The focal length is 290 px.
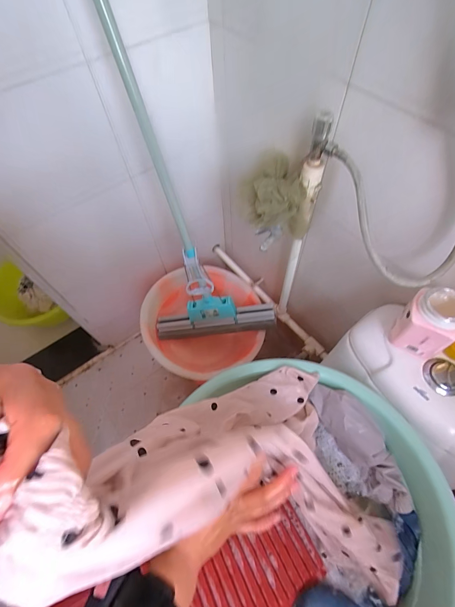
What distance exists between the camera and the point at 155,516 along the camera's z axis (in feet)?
0.532

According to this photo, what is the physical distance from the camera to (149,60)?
2.050 feet

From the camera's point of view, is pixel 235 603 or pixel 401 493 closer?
pixel 235 603

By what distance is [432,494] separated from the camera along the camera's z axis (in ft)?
1.505

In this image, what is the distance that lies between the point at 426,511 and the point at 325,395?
0.735 ft

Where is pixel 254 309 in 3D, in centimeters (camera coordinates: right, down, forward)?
(8.1, 1.9, 89.1)

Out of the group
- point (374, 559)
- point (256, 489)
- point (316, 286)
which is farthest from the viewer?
point (316, 286)

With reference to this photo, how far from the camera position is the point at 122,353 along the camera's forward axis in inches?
48.05

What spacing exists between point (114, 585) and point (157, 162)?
2.655ft

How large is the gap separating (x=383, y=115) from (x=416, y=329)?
1.167ft

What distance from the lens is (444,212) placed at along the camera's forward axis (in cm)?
45.9

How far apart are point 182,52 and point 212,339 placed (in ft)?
2.566

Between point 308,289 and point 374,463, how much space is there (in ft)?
1.775

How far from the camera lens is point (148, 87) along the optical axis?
0.693 m

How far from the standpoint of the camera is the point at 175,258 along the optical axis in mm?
1049

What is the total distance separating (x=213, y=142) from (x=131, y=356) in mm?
865

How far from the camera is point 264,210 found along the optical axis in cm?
58.4

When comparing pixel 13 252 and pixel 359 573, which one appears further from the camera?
pixel 13 252

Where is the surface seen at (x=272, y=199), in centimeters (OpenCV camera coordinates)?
(8.9, -20.3, 57.4)

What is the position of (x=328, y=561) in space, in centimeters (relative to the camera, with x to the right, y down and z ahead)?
(15.7, 40.2, 45.7)

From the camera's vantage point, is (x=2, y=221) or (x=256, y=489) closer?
(x=256, y=489)

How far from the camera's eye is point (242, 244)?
1.130 meters

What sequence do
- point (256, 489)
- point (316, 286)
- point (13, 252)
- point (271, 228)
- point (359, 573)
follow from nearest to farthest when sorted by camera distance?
point (256, 489) < point (359, 573) < point (271, 228) < point (13, 252) < point (316, 286)
